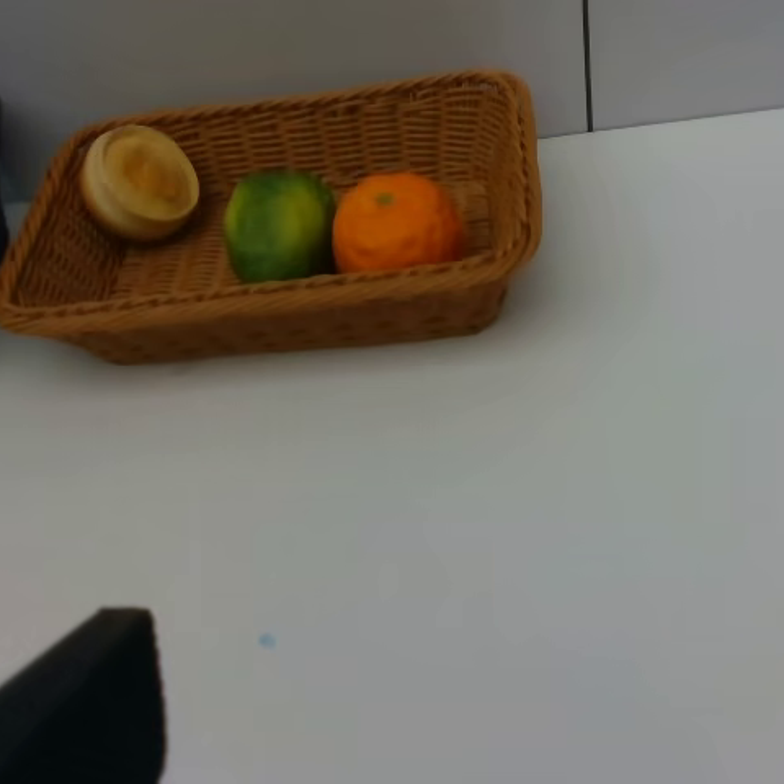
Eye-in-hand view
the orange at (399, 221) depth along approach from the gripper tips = 42.2 centimetres.
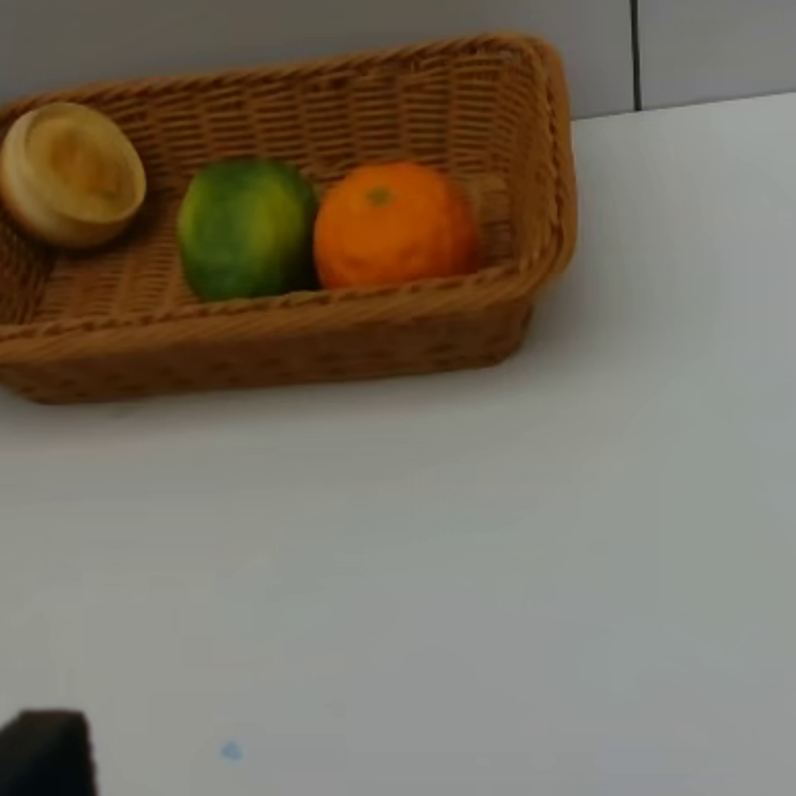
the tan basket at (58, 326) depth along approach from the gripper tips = 39.5 centimetres.
